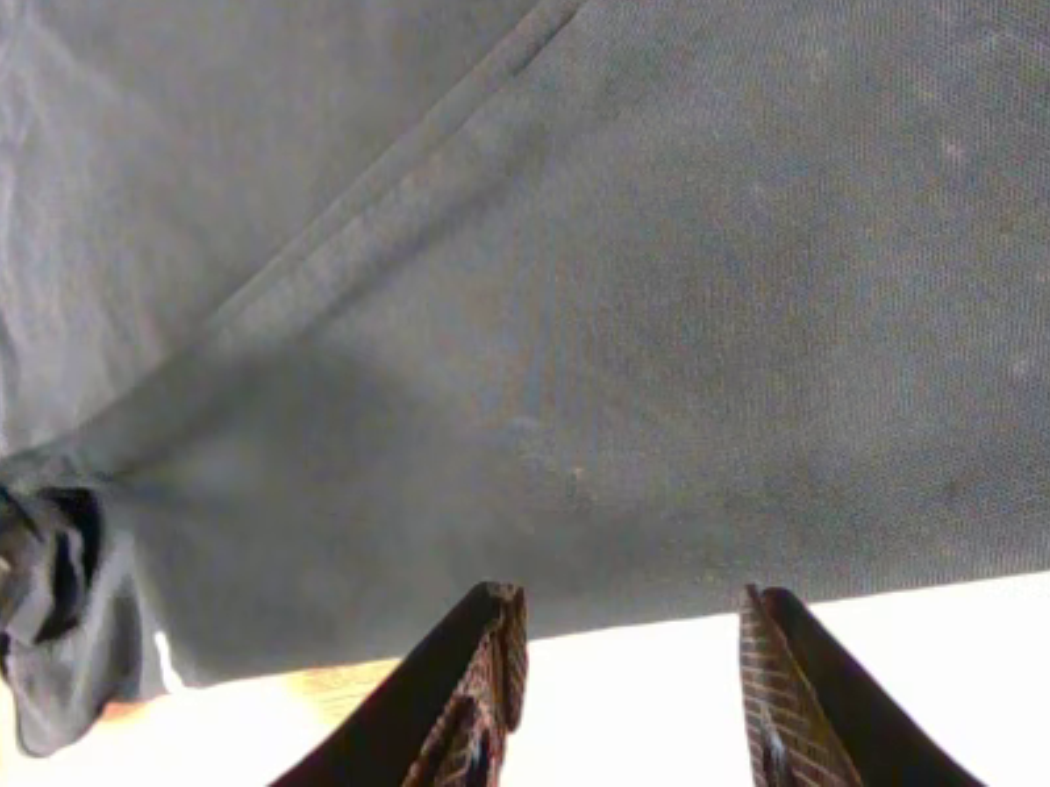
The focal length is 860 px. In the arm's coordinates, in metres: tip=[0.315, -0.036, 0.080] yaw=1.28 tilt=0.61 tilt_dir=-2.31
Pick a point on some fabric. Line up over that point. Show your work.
Fabric: pixel (630, 225)
Spot straight below the gripper: (879, 418)
Error right in the image ≈ -0.060 m
Error up in the image ≈ 0.035 m
Image right, in the arm's axes = (cos(yaw), sin(yaw)) = (cos(1.28), sin(1.28)) = (0.287, 0.958)
Image up, in the arm's axes = (-sin(yaw), cos(yaw)) = (-0.958, 0.287)
Move = error right × image right + error up × image up = -0.060 × (0.287, 0.958) + 0.035 × (-0.958, 0.287) = (-0.051, -0.047) m
New position = tip + move = (0.315, -0.036) + (-0.051, -0.047) = (0.264, -0.083) m
Length of the move = √((-0.051)² + (-0.047)²) = 0.069 m
Lined up to begin with (within 0.02 m)? 0.069 ≥ 0.02, so no
